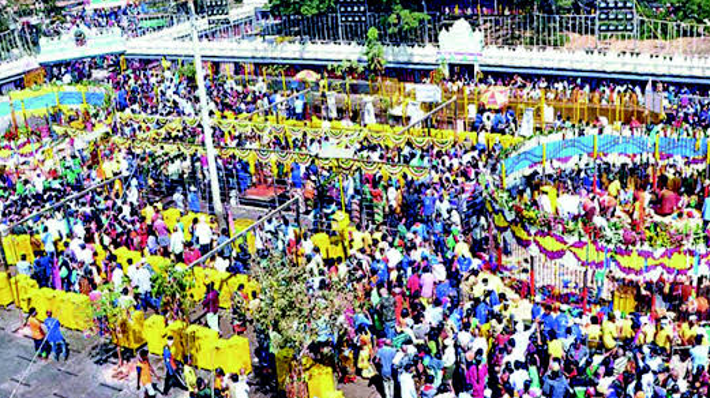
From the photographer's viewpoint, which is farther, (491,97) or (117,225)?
(491,97)

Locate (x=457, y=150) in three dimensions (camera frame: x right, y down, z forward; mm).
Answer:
(3284, -1553, 26874)

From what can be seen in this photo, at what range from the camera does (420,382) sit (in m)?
15.6

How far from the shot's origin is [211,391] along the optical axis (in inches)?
604

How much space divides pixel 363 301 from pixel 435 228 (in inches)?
155

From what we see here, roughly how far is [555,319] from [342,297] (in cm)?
520

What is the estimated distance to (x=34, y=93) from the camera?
37.9 m

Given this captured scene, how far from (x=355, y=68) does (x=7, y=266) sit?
2360 centimetres

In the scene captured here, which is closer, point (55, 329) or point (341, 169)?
point (55, 329)

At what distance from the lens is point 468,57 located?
127ft

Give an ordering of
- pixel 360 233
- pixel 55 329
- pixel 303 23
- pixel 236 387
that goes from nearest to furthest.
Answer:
1. pixel 236 387
2. pixel 55 329
3. pixel 360 233
4. pixel 303 23

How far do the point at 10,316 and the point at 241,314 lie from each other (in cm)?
630

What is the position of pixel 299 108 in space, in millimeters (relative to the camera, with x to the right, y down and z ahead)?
(-2385, -3884, 36228)

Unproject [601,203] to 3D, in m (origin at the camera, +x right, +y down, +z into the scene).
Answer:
(6.58, 0.13, 22.14)

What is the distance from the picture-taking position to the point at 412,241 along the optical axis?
2006 centimetres

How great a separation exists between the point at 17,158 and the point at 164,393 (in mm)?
15580

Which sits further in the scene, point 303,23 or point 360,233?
point 303,23

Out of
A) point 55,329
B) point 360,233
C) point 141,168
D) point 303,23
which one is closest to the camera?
point 55,329

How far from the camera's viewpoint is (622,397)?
1393 cm

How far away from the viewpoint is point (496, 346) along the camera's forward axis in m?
15.4

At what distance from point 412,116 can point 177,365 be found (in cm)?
1804

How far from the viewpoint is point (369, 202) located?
2433 centimetres

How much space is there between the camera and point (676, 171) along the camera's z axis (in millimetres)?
23540
